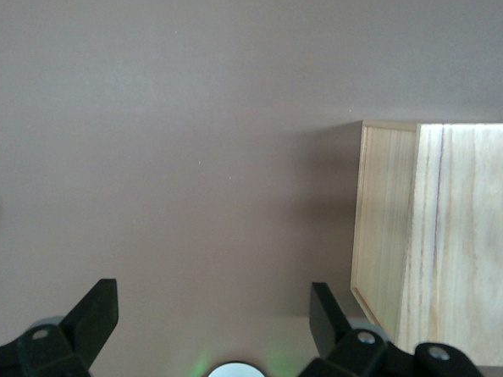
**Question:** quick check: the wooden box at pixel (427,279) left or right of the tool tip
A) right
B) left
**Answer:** A

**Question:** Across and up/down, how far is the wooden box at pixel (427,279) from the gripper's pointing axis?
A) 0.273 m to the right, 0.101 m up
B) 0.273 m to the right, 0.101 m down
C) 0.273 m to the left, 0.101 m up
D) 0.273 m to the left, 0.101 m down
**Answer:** B

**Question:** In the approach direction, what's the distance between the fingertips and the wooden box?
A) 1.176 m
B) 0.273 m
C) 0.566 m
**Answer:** B

